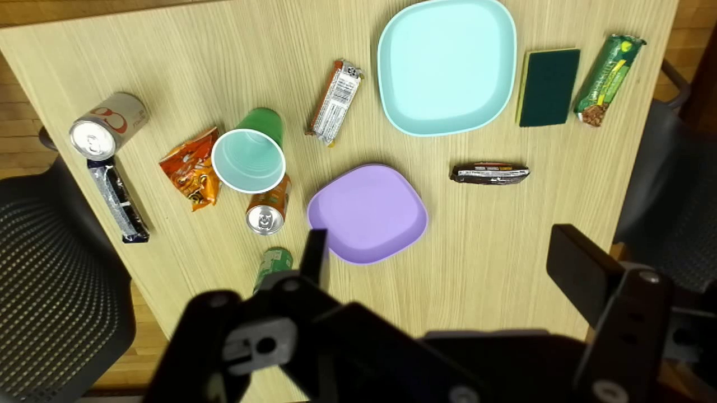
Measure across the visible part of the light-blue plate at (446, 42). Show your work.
Real size ~ 18.9 cm
Edges: (378, 68), (515, 68)
Size in the image = 515 - 378 = 137 px
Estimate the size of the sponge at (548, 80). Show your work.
Real size ~ 10.9 cm
Edges: (542, 125), (553, 50)
Size in the image = sqrt((553 - 542)**2 + (125 - 50)**2) = 76 px
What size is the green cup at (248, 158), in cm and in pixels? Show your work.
Real size ~ 10.0 cm
Edges: (245, 117), (251, 193)
Size in the image = sqrt((251 - 245)**2 + (193 - 117)**2) = 76 px
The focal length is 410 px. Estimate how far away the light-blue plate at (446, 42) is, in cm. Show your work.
Depth = focal length * real size / size in the image = 410 * 18.9 / 137 = 56.6 cm
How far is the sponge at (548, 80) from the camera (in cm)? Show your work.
Depth = focal length * real size / size in the image = 410 * 10.9 / 76 = 58.8 cm
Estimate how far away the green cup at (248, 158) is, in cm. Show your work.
Depth = focal length * real size / size in the image = 410 * 10.0 / 76 = 53.9 cm
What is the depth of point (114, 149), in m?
0.52
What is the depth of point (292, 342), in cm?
10.4
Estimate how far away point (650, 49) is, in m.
0.58
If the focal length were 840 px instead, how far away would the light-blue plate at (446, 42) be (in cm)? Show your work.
Depth = focal length * real size / size in the image = 840 * 18.9 / 137 = 115.9 cm
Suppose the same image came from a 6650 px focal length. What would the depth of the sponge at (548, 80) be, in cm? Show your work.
Depth = focal length * real size / size in the image = 6650 * 10.9 / 76 = 953.8 cm
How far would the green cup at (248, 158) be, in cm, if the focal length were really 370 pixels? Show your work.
Depth = focal length * real size / size in the image = 370 * 10.0 / 76 = 48.7 cm
